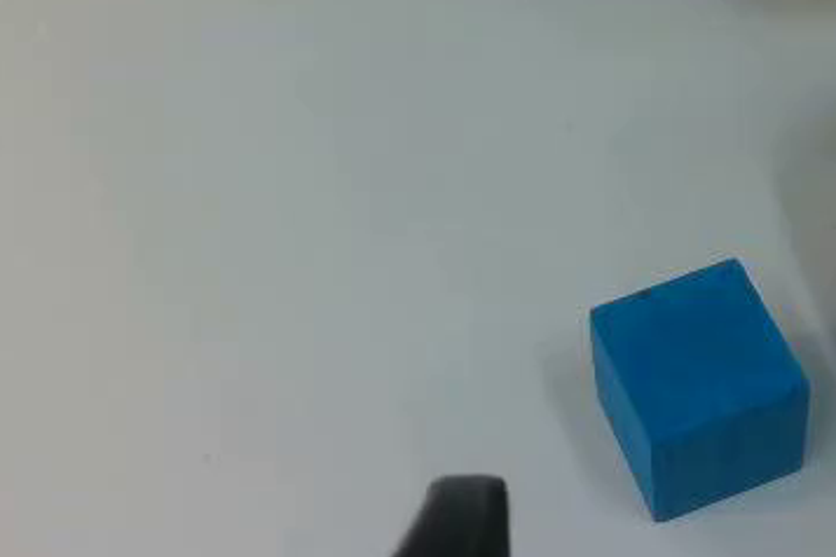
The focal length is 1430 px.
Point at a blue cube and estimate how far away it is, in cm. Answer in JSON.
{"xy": [703, 389], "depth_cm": 40.4}
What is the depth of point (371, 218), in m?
0.52
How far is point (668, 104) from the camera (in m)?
0.54
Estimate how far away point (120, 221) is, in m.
0.52
